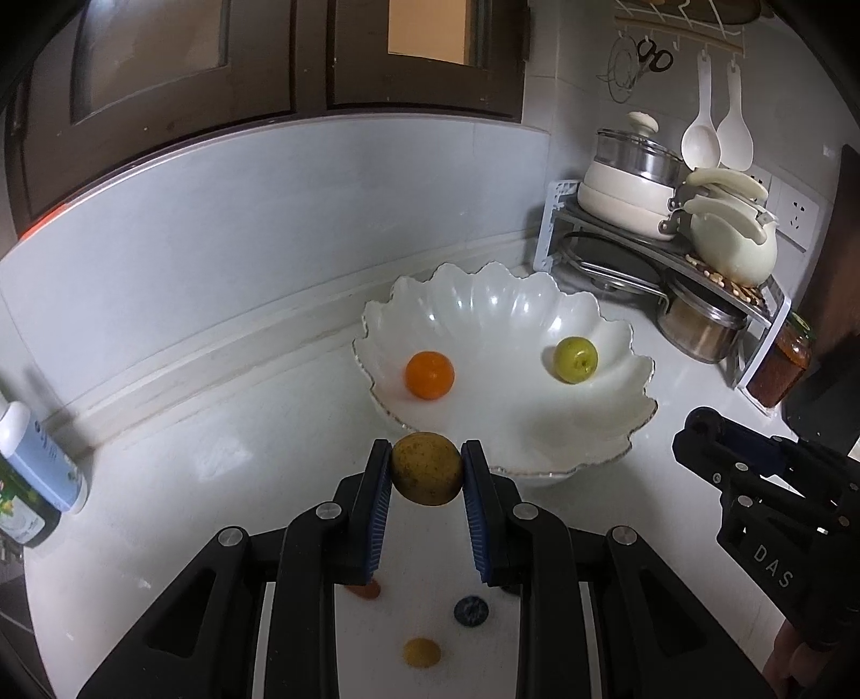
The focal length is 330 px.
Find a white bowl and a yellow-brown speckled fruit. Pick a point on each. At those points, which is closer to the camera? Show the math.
White bowl: at (500, 326), depth ≈ 38.2 cm
Yellow-brown speckled fruit: at (425, 462), depth ≈ 10.5 cm
Comparison: 10.5 < 38.2
Closer: yellow-brown speckled fruit
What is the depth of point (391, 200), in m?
0.353
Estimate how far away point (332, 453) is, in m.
0.269
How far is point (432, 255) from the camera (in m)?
0.442
